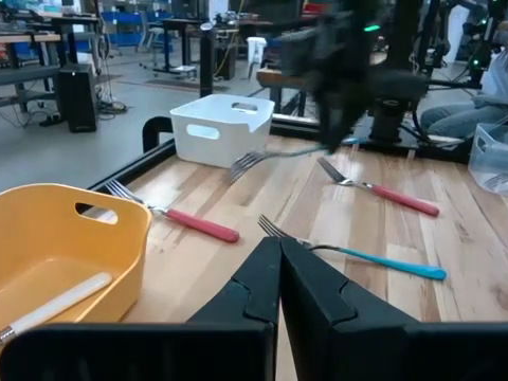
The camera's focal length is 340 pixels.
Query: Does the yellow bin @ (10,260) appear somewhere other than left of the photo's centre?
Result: No.
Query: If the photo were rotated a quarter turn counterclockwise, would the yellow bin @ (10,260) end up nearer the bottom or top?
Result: Bottom.
